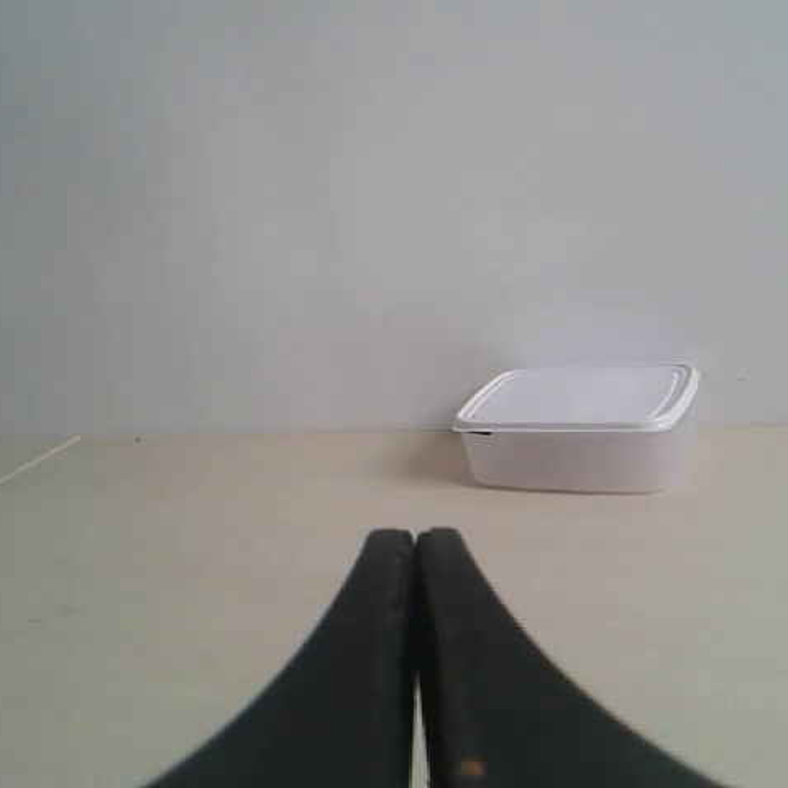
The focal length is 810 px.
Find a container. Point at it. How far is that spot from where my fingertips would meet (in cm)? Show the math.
Where the fingertips would meet: pixel (416, 589), depth ≈ 12.0 cm
Container: pixel (545, 427), depth ≈ 64.3 cm
Forward = object depth − fingertip depth = 64.3 − 12.0 = 52.3 cm
Right of the fingertips ≈ 10.9 cm
Down from the fingertips ≈ 1.9 cm
Total distance = √(forward² + right² + down²) = √(52.3² + 10.9² + 1.9²) = 53.5 cm
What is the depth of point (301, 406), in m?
0.92
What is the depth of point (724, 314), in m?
0.67
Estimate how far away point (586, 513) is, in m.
0.62
